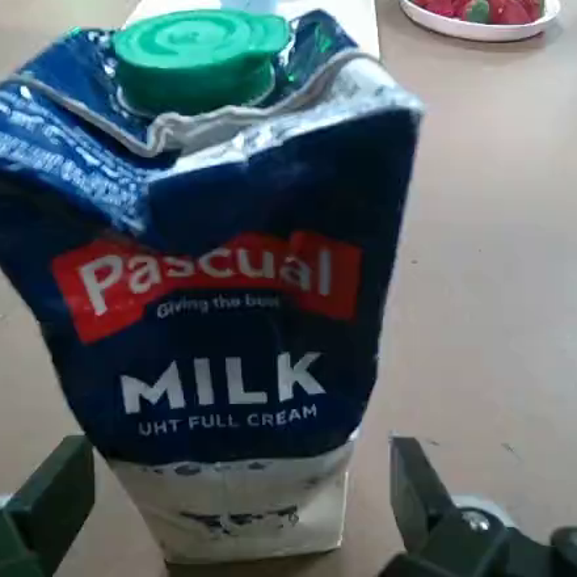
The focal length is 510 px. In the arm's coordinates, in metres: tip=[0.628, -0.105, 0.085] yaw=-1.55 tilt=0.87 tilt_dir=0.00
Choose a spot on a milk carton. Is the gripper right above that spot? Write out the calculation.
Milk carton: at (214, 289)
Spot straight below the gripper: (246, 442)
Offset right in the image ~ -0.004 m
Offset up in the image ~ -0.005 m (measured parallel to the ground, though from here the point appears above the landing spot)
Image right, in the arm's axes = (cos(yaw), sin(yaw)) = (cos(-1.55), sin(-1.55)) = (0.021, -1.000)
Image up, in the arm's axes = (-sin(yaw), cos(yaw)) = (1.000, 0.021)
Move = offset right * image right + offset up * image up = -0.004 * (0.021, -1.000) + (-0.005) * (1.000, 0.021) = (-0.005, 0.004) m
New position = tip + move = (0.628, -0.105) + (-0.005, 0.004) = (0.623, -0.101) m
Length of the move = sqrt((-0.005)**2 + 0.004**2) = 0.006 m
Lined up (within 0.02 m)? 0.006 < 0.02, so yes
